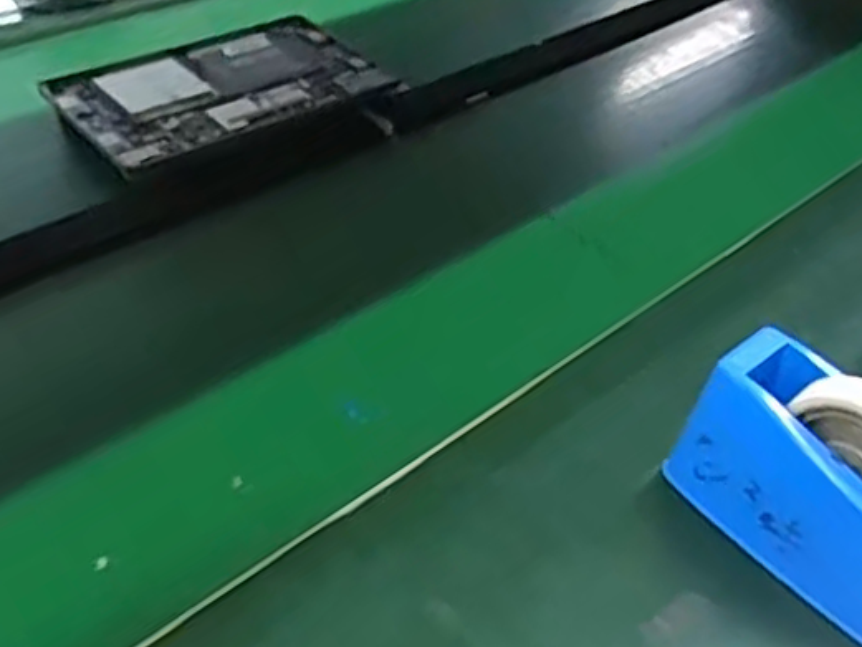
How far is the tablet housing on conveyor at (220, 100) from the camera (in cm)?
83.2
